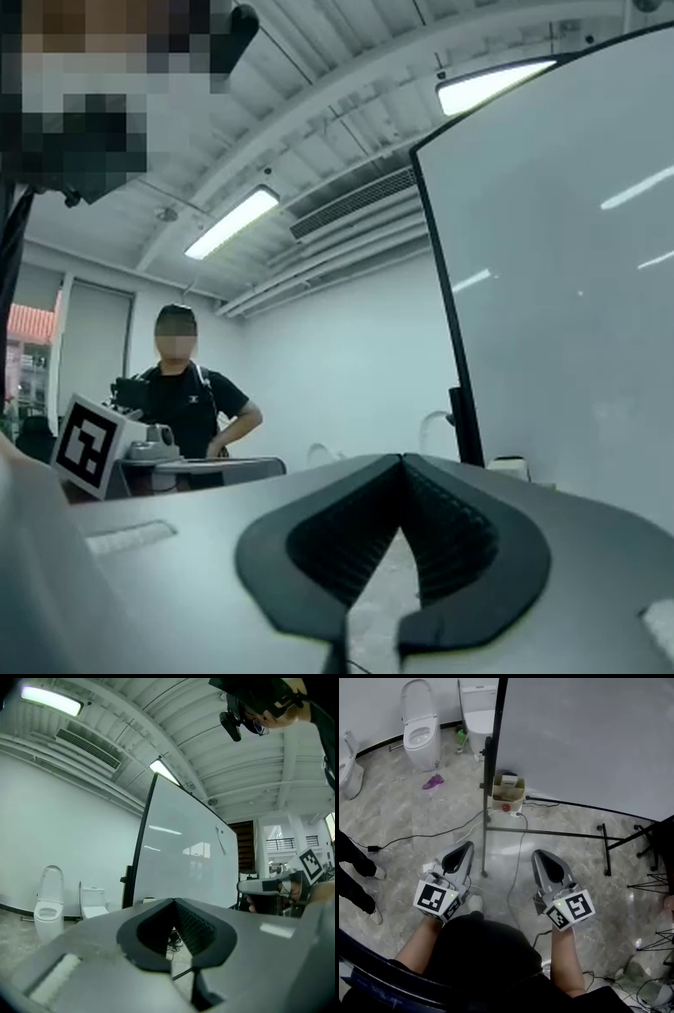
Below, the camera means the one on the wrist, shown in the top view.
How far apart are point x=291, y=374 and point x=582, y=466 in real space, point to point (feet)? No need to be exact. Tell me briefly. Close to 10ft.
How much farther than point x=396, y=236 is point x=319, y=406 from the camera (feet)? No need to be exact. Tell me briefly. Roughly 2ft farther from the camera.
Find how much deeper point x=291, y=374 is than point x=405, y=418 in this image. Use feet. No need to be exact. Tell me briefly. About 3ft further away.
From the camera, how far is point x=262, y=267 (feet)? No need to be exact. Tell me briefly. Its depth is about 10ft.
Which is closer: point x=582, y=466, point x=199, y=342? Tell me briefly. Point x=582, y=466, it seems.
